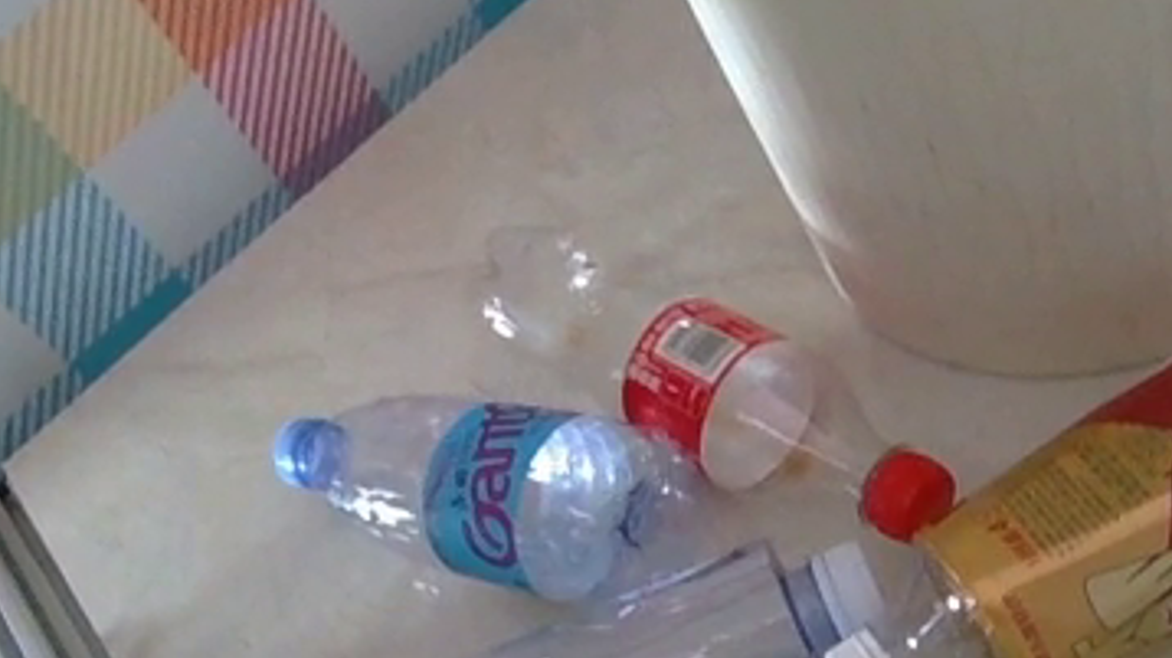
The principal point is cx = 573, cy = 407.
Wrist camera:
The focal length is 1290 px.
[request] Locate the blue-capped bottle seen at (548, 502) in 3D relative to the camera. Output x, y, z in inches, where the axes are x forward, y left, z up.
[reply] (18.2, 0.4, -1.3)
